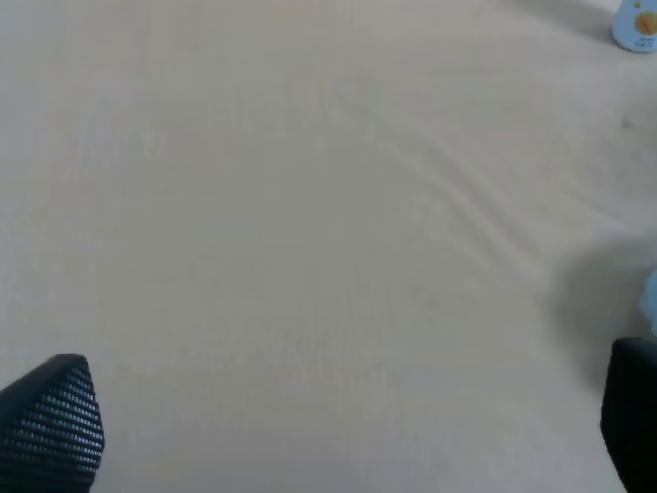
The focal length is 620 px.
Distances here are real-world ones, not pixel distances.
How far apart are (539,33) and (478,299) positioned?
0.987 feet

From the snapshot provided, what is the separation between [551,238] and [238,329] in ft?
0.753

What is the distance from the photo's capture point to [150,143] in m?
0.474

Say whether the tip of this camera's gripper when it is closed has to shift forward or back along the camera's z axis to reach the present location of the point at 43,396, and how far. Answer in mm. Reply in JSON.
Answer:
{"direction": "back", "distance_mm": 20}

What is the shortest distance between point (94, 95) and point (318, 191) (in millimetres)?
198

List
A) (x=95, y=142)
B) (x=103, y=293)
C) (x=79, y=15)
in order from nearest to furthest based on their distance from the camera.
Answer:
(x=103, y=293) < (x=95, y=142) < (x=79, y=15)

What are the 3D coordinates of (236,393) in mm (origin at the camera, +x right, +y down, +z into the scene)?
(-56, 86, 369)

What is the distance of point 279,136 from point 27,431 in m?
0.409

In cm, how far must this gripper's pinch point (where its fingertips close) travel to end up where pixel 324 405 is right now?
25.7

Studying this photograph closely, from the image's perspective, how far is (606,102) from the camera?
1.756 ft

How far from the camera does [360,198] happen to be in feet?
1.503

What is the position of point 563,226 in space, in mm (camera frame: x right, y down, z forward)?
(168, -15, 456)

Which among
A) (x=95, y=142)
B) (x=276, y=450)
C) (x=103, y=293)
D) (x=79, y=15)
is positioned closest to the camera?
(x=276, y=450)

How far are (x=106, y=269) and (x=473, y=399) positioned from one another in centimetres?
24.6

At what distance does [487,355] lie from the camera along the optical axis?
0.394 meters

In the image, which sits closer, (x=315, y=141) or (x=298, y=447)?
(x=298, y=447)

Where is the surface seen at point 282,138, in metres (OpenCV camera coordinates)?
(-0.038, -0.085, 0.486)

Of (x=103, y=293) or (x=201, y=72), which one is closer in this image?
(x=103, y=293)

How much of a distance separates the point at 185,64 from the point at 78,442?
0.461 meters

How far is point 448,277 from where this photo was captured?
1.392ft

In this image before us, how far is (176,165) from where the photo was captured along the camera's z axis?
0.463m

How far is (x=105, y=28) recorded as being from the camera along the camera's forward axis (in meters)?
0.543

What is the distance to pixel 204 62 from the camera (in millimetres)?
528

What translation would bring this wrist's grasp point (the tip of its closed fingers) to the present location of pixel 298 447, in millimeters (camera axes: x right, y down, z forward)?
(-22, 84, 234)

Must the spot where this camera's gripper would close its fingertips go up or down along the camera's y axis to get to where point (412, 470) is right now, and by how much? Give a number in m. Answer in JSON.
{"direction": "down", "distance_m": 0.096}

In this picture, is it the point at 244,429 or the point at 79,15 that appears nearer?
the point at 244,429

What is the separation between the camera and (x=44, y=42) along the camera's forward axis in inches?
20.78
